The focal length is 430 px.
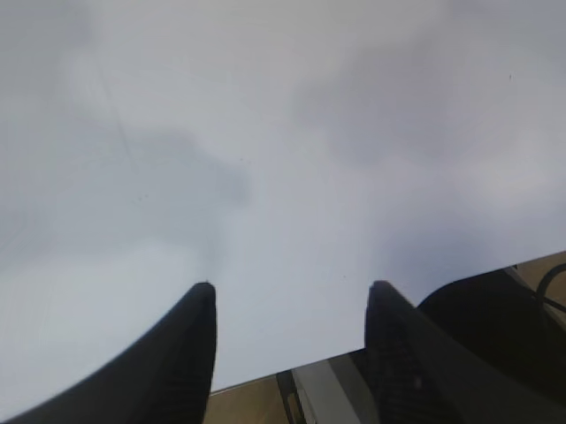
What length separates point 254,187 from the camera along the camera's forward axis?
0.24 m

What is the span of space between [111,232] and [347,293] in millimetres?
136

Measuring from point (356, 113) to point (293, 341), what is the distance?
136mm

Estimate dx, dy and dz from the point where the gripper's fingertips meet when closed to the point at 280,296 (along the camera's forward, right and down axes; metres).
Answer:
(0.130, -0.004, 0.025)

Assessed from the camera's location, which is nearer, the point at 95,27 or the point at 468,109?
the point at 95,27

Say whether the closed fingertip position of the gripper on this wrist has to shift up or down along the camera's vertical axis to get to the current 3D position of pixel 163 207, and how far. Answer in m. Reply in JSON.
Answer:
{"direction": "up", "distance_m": 0.027}

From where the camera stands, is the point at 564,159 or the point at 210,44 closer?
the point at 210,44

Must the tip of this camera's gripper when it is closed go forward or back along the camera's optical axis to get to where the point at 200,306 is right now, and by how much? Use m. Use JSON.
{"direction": "back", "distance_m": 0.020}

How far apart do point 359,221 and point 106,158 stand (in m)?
0.14

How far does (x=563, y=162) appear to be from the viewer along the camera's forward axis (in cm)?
26.3

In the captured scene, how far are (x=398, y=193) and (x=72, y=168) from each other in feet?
0.59

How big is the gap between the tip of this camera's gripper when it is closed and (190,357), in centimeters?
3.6

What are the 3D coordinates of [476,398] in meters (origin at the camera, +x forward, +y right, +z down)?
(0.068, 0.030, 0.031)

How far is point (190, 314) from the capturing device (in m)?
0.10

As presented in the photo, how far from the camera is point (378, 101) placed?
0.25m

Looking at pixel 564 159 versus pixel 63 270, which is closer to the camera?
pixel 63 270

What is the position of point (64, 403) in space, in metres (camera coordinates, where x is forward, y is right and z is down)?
(0.066, -0.033, 0.031)

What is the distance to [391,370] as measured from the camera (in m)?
0.10

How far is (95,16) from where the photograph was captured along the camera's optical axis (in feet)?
0.74

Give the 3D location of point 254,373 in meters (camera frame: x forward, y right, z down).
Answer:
(0.252, -0.017, 0.101)

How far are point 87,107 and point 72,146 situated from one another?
0.02m

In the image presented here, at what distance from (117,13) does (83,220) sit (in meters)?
0.11

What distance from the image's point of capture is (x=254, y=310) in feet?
0.82

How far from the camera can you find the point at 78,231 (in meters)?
0.23

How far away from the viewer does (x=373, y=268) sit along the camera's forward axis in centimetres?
25.5
